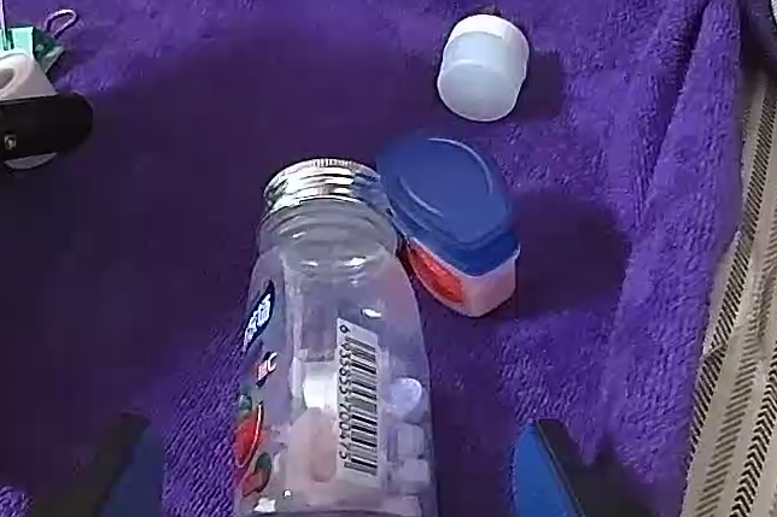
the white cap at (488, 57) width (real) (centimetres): 2.2
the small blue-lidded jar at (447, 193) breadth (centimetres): 2.3
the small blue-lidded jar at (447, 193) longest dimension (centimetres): 4.0
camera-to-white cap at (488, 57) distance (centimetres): 18.8
